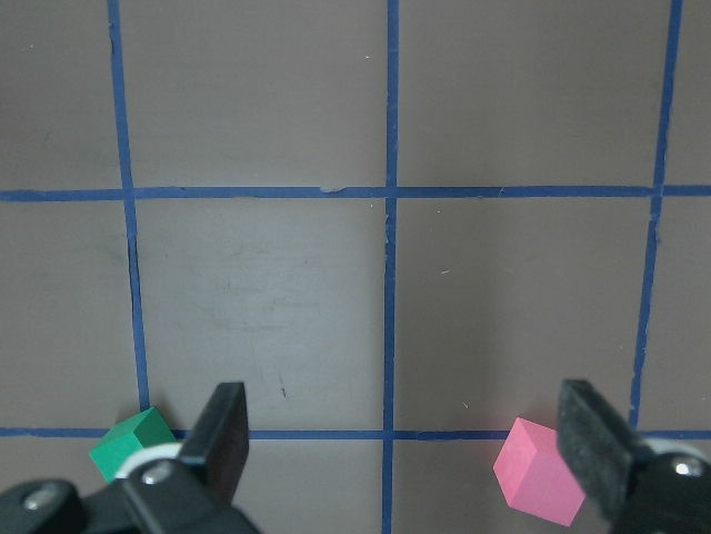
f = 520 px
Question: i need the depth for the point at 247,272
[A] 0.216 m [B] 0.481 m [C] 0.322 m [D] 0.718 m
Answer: B

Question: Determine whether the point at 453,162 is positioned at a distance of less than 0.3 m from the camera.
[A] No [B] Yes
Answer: A

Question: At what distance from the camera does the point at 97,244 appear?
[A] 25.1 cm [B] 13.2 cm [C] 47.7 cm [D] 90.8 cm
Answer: C

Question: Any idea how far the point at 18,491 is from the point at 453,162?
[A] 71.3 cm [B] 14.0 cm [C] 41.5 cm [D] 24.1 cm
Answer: C

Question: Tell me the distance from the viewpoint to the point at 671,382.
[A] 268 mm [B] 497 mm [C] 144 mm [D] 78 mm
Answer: B

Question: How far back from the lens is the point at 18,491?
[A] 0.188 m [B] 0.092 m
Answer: B

